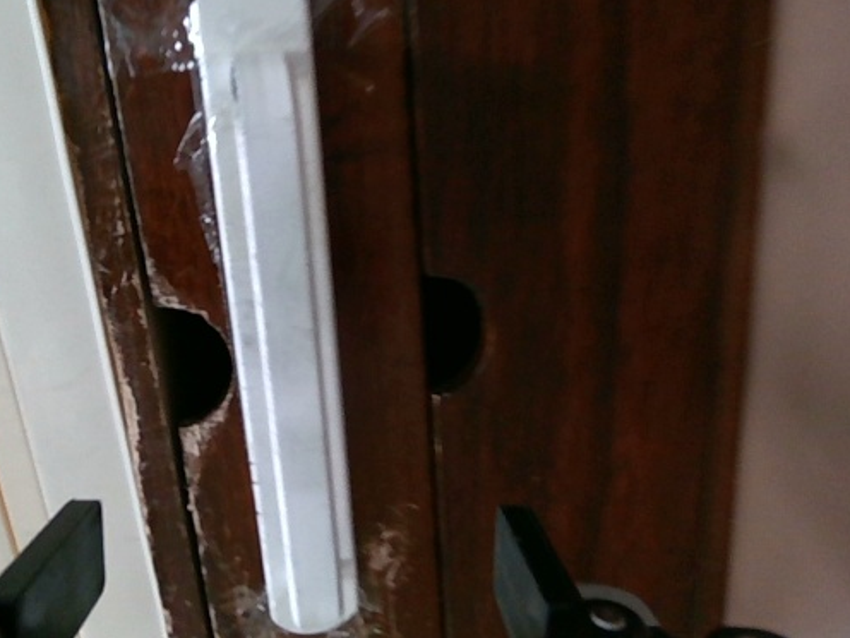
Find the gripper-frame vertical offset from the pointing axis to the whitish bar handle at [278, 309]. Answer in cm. up 3.7 centimetres
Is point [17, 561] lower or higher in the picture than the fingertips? lower
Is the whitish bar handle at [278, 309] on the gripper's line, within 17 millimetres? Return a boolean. false
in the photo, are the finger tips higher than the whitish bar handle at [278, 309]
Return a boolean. false
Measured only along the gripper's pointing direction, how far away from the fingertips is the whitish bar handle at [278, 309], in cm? 2.5 centimetres
